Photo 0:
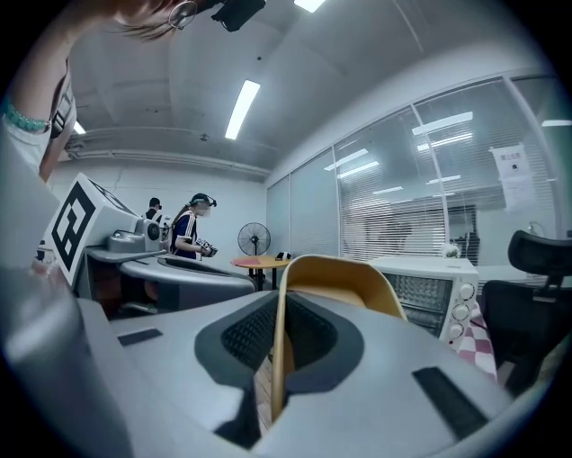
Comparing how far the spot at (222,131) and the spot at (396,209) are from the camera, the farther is the spot at (222,131).
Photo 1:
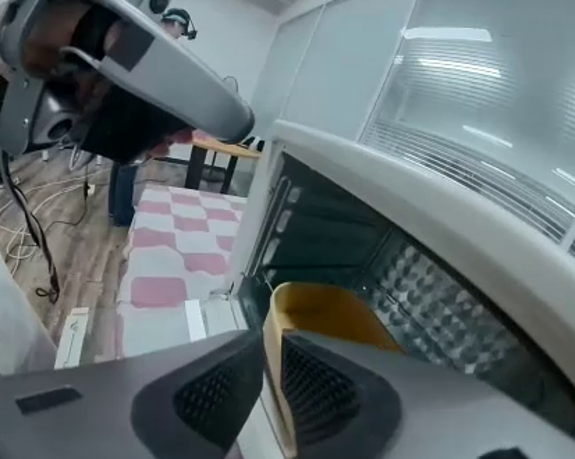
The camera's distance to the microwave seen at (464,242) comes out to 0.07 metres.
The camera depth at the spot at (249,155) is 1.58 metres.
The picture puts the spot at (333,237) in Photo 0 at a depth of 1.67 metres.
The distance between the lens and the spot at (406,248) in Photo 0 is 0.95 metres.
